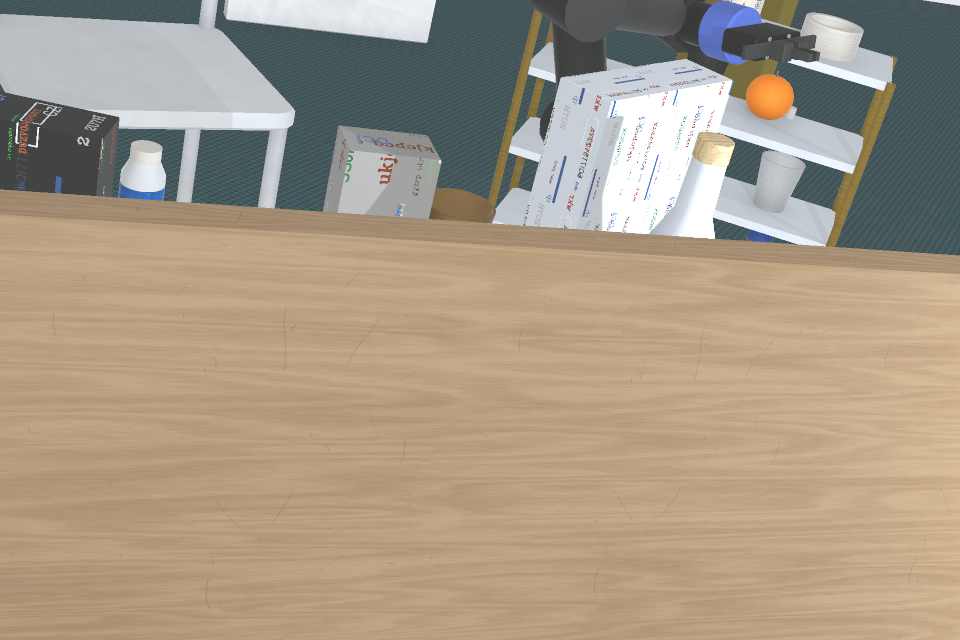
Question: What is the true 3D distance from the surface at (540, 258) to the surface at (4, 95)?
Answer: 2.7 feet

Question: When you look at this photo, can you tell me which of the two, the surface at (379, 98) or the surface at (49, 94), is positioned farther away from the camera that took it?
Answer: The surface at (379, 98)

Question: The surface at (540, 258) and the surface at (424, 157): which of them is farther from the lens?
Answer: The surface at (424, 157)

